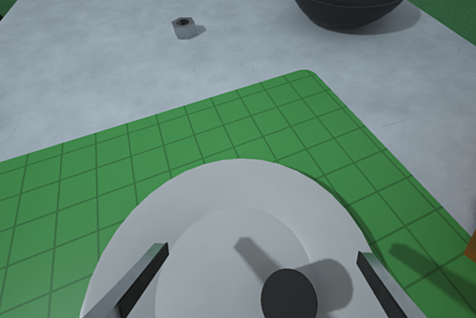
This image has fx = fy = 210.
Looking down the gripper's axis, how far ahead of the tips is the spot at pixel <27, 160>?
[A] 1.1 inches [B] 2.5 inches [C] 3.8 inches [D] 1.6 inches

[C]

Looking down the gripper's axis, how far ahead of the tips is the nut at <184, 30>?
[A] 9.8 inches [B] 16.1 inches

[A]

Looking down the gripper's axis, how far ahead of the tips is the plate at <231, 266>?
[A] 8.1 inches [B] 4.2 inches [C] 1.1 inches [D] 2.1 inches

[C]

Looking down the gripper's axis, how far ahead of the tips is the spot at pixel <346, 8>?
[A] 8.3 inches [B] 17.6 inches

[A]

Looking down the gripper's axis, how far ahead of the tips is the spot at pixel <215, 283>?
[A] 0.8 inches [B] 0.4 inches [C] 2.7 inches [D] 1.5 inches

[A]

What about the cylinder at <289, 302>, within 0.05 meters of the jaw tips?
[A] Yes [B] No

[A]

